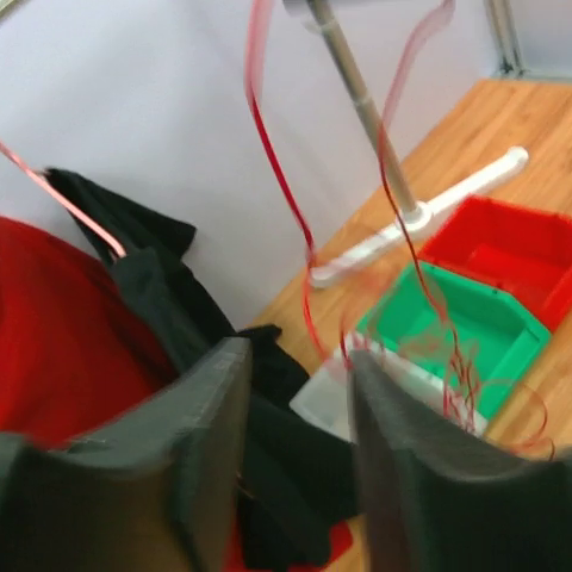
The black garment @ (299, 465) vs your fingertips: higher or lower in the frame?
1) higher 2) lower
2
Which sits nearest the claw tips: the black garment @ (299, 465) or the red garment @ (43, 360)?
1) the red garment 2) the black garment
2
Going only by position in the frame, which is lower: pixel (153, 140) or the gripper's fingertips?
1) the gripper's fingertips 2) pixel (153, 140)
1
